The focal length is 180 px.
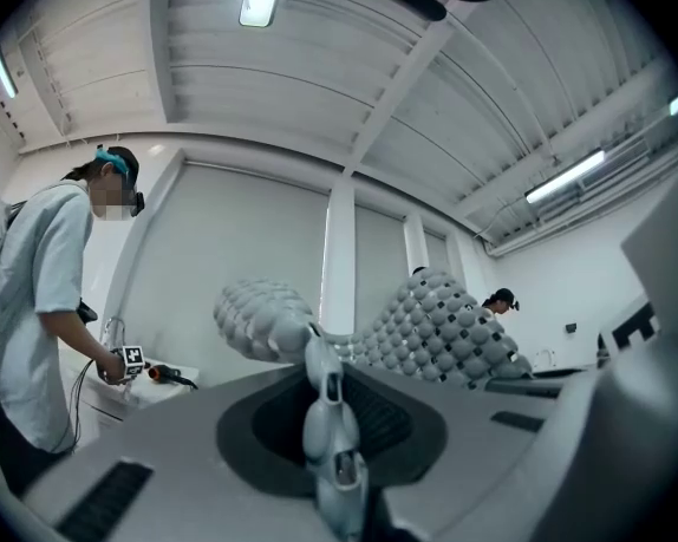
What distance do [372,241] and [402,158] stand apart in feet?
3.170

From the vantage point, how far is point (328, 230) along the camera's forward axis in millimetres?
1592

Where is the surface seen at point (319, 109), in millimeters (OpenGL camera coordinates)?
(-151, 1406, -1230)

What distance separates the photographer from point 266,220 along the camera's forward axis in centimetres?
142.3

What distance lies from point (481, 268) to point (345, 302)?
2497 mm

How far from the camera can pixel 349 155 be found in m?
1.584

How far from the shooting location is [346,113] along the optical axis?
128.0 centimetres

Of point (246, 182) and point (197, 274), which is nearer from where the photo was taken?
point (197, 274)

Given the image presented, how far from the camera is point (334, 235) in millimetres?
1486

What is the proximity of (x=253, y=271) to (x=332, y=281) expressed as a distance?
610 mm

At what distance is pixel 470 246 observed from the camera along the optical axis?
2.483m

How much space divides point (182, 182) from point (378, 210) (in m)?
2.045

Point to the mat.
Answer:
[442, 327]

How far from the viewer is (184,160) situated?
1.198 m

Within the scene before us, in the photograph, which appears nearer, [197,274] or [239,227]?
[197,274]

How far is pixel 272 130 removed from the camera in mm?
1328

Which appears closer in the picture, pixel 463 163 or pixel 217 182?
pixel 217 182

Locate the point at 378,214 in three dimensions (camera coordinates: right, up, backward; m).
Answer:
(0.466, 0.665, -2.020)
